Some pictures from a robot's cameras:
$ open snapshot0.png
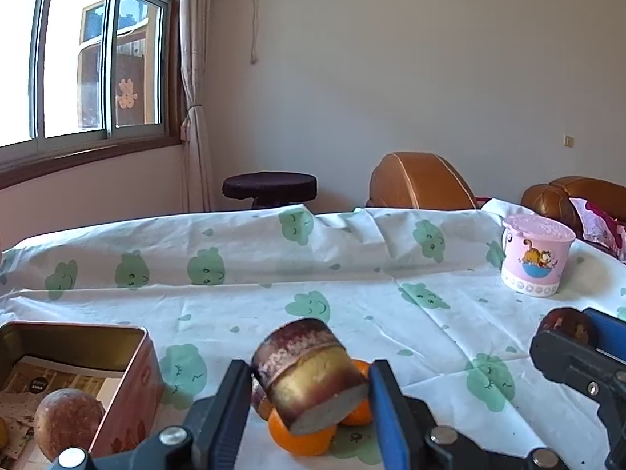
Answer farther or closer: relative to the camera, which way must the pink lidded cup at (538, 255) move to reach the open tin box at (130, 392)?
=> Closer
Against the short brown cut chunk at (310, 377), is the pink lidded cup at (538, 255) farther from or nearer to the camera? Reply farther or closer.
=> Farther
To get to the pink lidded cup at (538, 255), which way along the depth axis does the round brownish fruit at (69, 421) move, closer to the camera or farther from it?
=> Farther
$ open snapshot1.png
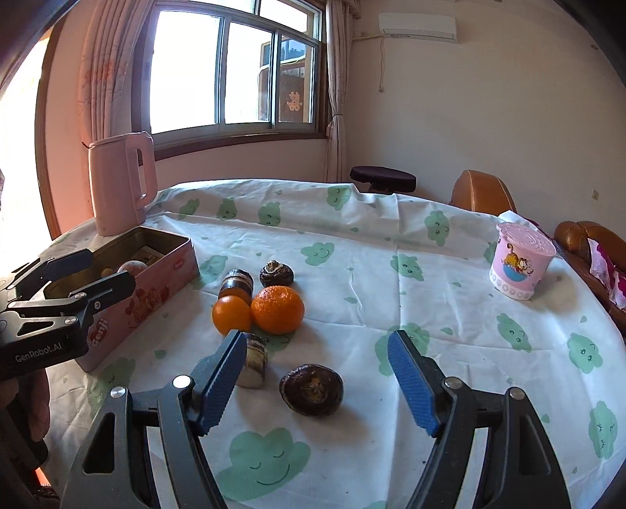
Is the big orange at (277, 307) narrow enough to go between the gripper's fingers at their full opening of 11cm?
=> Yes
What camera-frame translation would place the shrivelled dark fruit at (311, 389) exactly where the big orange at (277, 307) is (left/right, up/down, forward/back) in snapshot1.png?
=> Left: 3cm, up: 4cm and forward: 5cm
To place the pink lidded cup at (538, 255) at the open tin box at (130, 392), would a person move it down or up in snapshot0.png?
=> Down
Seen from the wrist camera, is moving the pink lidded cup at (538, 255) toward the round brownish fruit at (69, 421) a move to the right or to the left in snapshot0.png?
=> Left
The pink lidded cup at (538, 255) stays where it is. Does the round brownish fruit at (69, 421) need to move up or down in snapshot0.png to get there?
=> Up
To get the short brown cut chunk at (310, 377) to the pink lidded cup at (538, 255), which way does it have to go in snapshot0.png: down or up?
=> Up
